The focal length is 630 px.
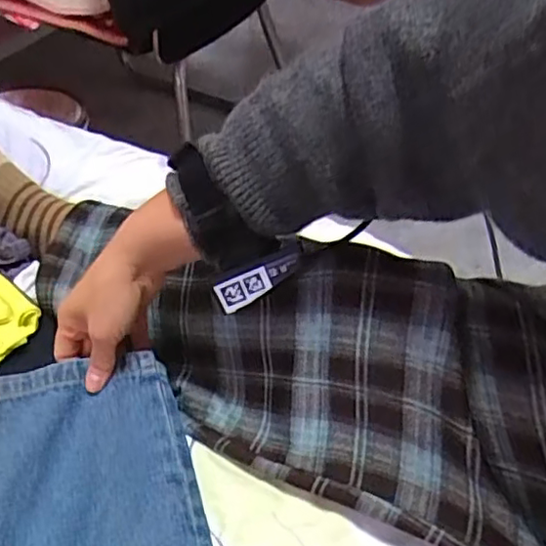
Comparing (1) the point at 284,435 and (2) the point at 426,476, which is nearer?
(2) the point at 426,476

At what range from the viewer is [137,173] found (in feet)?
2.416

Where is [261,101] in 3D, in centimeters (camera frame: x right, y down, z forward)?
(-1.1, -10.1, 40.4)

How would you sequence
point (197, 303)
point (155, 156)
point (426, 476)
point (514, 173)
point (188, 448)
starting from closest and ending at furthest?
point (514, 173) → point (426, 476) → point (188, 448) → point (197, 303) → point (155, 156)

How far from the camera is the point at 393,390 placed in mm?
444

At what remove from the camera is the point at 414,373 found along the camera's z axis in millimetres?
433

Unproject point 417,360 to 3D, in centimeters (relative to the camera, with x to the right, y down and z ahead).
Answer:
(9.1, 6.0, 43.2)

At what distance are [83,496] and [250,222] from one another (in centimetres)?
22.4

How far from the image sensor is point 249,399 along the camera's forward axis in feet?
1.682

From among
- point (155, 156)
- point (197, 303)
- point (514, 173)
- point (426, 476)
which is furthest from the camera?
point (155, 156)

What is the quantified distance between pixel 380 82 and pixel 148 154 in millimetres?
436

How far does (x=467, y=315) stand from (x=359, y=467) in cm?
12.7

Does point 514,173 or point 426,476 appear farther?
point 426,476

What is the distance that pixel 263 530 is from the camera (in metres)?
0.451

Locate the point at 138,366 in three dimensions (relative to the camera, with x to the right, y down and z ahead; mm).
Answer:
(-109, 75, 489)

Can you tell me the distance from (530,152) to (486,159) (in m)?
0.021

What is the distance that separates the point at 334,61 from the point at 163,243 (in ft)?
0.511

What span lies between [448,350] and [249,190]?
0.162 m

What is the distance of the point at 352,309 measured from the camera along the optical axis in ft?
1.502

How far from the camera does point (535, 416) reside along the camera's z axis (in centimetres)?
41.2

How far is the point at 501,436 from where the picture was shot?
1.367 ft

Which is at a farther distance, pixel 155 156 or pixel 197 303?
pixel 155 156

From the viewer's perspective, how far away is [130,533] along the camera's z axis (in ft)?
1.350
